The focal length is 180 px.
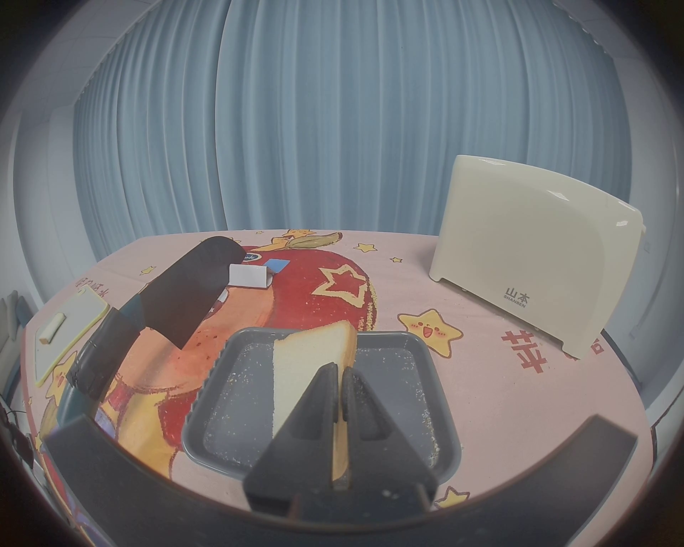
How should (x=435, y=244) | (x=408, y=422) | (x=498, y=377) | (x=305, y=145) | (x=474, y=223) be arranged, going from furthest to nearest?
(x=305, y=145)
(x=435, y=244)
(x=474, y=223)
(x=498, y=377)
(x=408, y=422)

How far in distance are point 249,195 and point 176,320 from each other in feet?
3.144

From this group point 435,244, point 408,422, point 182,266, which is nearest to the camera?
point 408,422

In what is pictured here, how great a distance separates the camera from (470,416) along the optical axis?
89 mm

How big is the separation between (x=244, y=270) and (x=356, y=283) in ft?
0.464

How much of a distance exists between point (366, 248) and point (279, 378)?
0.268 meters

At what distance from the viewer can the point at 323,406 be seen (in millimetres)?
60

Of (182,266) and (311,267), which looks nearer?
(182,266)

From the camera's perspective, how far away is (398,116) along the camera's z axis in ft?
2.116

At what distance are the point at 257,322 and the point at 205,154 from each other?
3.656 feet

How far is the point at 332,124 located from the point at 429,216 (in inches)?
25.31

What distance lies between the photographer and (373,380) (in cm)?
11.6

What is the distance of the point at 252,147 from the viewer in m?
0.750

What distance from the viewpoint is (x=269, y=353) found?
13.3 centimetres

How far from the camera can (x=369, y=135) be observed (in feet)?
2.293

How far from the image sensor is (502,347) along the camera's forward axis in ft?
0.438

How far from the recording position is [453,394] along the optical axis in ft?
0.346

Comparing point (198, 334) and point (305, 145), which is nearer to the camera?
point (198, 334)

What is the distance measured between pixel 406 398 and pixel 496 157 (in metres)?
1.128

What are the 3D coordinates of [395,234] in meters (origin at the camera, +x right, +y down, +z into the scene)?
(0.121, -0.087, 0.400)

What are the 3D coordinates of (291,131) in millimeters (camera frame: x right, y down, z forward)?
(-231, -660, 714)

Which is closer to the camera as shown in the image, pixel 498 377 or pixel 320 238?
pixel 498 377

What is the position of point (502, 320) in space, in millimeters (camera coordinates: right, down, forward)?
(179, 52, 162)
